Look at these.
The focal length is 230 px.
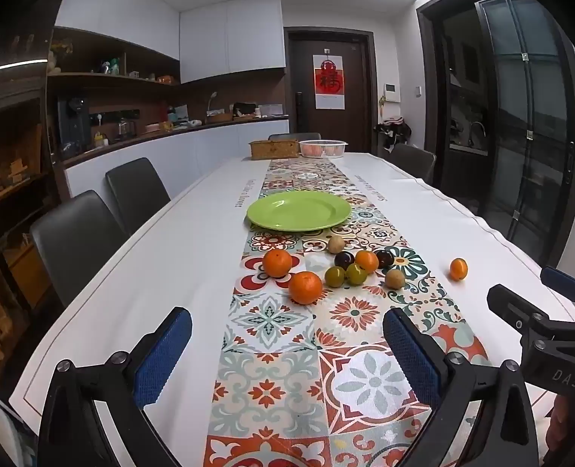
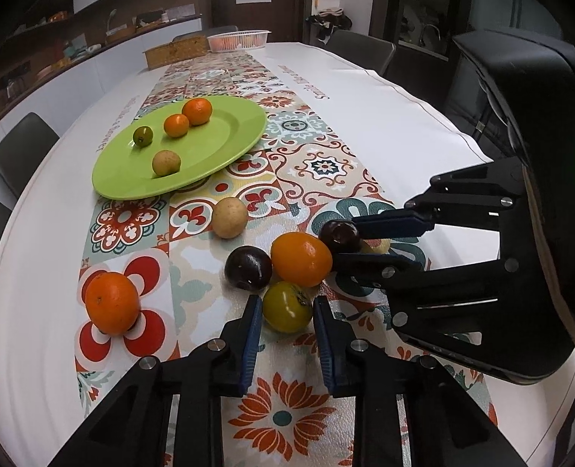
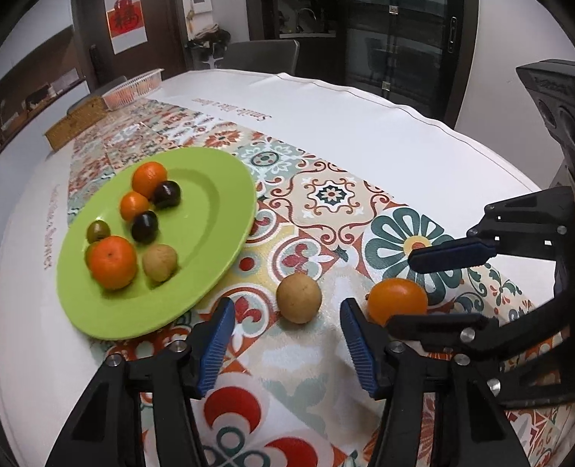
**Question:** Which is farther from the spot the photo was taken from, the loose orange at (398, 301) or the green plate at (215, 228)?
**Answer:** the green plate

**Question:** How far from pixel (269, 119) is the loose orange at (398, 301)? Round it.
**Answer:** 12 inches

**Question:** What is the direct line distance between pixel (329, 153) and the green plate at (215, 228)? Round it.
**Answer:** 6 inches

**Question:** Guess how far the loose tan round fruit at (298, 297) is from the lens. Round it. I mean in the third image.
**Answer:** 5 inches

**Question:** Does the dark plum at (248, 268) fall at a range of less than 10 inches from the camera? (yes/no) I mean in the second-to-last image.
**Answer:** yes

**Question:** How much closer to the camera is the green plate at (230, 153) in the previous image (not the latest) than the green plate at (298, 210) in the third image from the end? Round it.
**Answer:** 12 inches

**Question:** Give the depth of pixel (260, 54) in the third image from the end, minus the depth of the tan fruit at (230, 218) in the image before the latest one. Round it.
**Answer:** 59 inches

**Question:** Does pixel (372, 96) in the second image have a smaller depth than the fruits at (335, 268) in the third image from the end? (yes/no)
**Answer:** no

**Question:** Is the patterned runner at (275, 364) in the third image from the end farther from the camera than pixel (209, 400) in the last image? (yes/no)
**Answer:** yes

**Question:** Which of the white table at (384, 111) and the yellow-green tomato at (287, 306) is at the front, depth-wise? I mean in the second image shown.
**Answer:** the yellow-green tomato

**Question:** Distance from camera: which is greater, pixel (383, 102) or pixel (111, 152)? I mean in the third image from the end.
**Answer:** pixel (383, 102)

